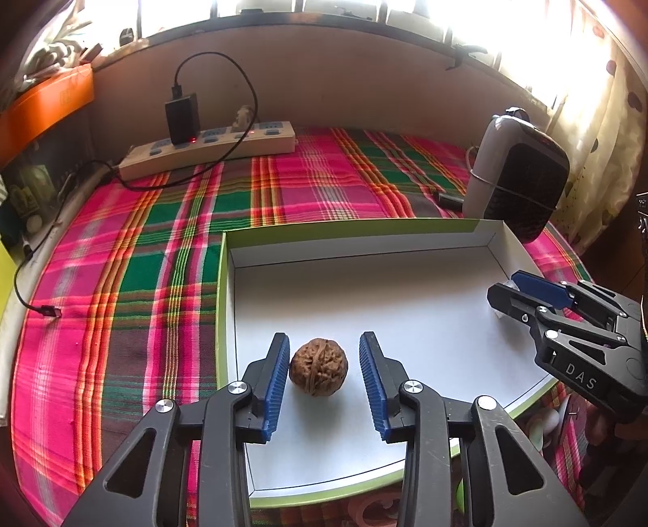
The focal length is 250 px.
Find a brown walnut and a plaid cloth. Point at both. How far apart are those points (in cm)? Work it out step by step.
Brown walnut: pixel (318, 367), depth ≈ 11.0 cm
Plaid cloth: pixel (161, 243), depth ≈ 18.2 cm
Difference across the image ≈ 15.5 cm
Depth difference = 18.2 - 11.0 = 7.2 cm
Distance = √(difference across the image² + depth difference²) = √(15.5² + 7.2²) = 17.1 cm
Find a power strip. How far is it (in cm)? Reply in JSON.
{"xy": [211, 146], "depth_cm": 26.3}
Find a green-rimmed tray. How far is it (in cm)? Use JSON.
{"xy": [344, 232], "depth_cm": 16.6}
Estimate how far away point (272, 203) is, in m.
0.223
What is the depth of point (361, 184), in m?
0.263
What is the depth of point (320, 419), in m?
0.114
